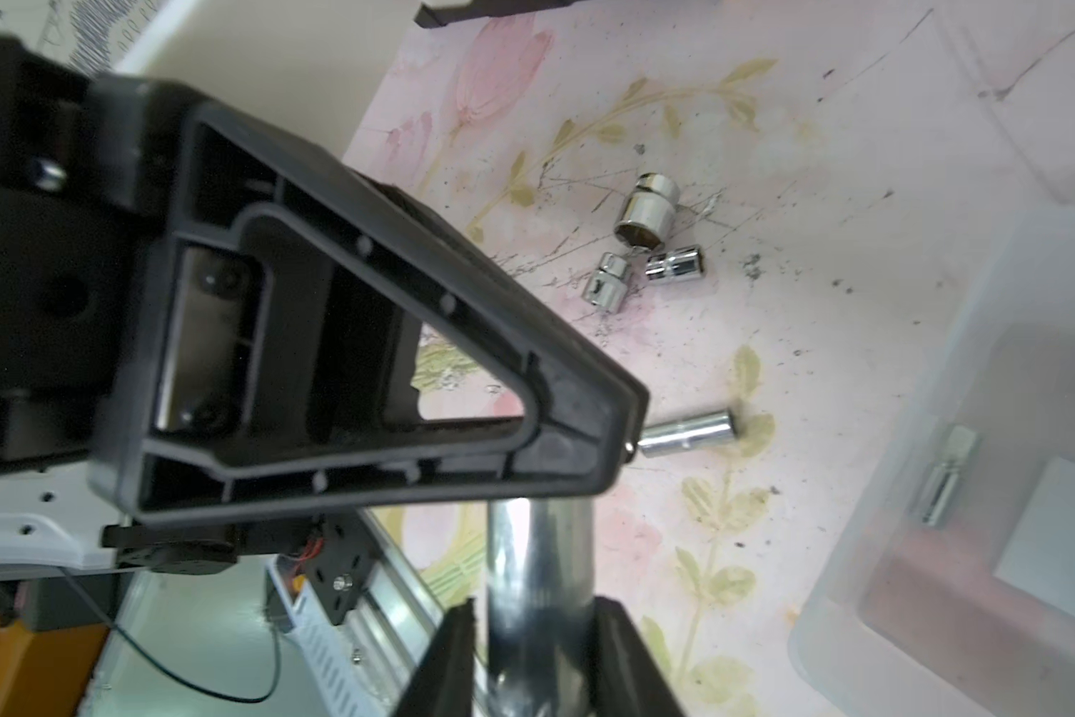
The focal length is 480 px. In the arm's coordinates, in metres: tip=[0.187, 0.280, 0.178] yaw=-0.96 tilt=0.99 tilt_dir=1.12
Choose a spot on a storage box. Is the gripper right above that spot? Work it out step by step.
Storage box: pixel (926, 454)
Where the gripper would land: (530, 628)
Error right in the image: about 0.076 m
Error up in the image: about 0.048 m
Image right, in the arm's axes = (cos(yaw), sin(yaw)) = (cos(-0.96), sin(-0.96)) = (0.574, -0.819)
Image up, in the arm's axes = (-sin(yaw), cos(yaw)) = (0.819, 0.574)
Move = error right * image right + error up * image up = 0.076 * (0.574, -0.819) + 0.048 * (0.819, 0.574) = (0.083, -0.035) m
Goal = tip + move = (0.187, 0.280) + (0.083, -0.035) = (0.270, 0.245) m
Length of the move = sqrt(0.083^2 + (-0.035)^2) = 0.090 m
Lined up (within 0.02 m)? 0.090 >= 0.02, so no
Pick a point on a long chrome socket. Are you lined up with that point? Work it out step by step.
Long chrome socket: pixel (537, 575)
Where the gripper would land: (530, 628)
Error right in the image: about 0.012 m
Error up in the image: about 0.010 m
Image right, in the arm's axes = (cos(yaw), sin(yaw)) = (cos(-0.96), sin(-0.96)) = (0.574, -0.819)
Image up, in the arm's axes = (-sin(yaw), cos(yaw)) = (0.819, 0.574)
Move = error right * image right + error up * image up = 0.012 * (0.574, -0.819) + 0.010 * (0.819, 0.574) = (0.015, -0.004) m
Goal = tip + move = (0.187, 0.280) + (0.015, -0.004) = (0.202, 0.276) m
Length of the move = sqrt(0.015^2 + (-0.004)^2) = 0.016 m
Lined up (within 0.02 m)? 0.016 < 0.02, so yes
